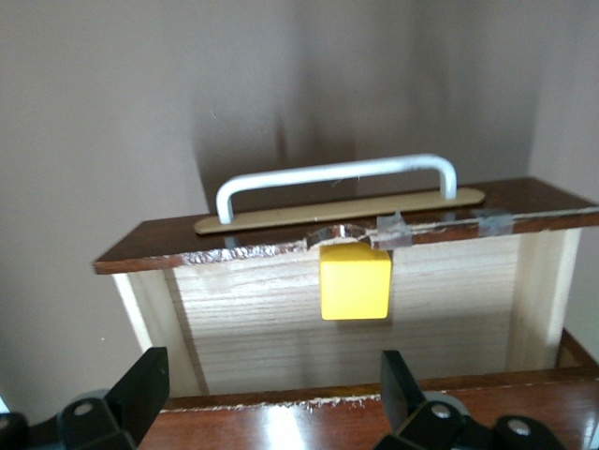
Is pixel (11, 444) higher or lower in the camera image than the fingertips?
Lower
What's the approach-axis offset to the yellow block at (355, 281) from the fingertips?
About 9.5 cm
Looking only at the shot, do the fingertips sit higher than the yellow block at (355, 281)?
No
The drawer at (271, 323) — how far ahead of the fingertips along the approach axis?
About 16.3 cm
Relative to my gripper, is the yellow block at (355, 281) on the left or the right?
Right
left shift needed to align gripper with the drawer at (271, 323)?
Yes
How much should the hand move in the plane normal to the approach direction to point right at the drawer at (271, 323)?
1.5 cm left; 4.8 cm down
